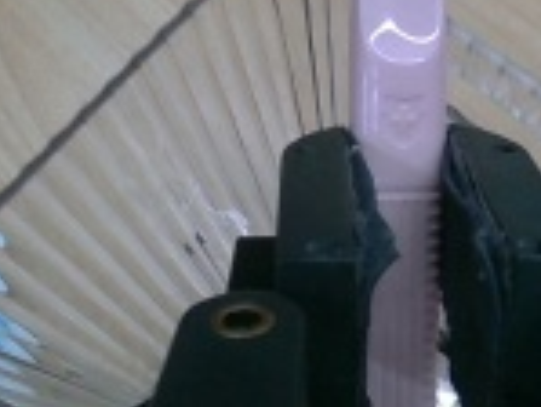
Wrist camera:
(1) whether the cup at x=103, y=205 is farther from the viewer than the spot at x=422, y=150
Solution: Yes.
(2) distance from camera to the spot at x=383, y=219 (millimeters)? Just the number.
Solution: 96
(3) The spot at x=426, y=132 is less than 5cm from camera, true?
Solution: No.
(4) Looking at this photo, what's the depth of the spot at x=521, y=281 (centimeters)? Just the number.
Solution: 7.4
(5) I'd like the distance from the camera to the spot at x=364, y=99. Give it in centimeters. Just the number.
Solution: 9.5
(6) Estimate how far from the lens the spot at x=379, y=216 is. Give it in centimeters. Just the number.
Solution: 9.6
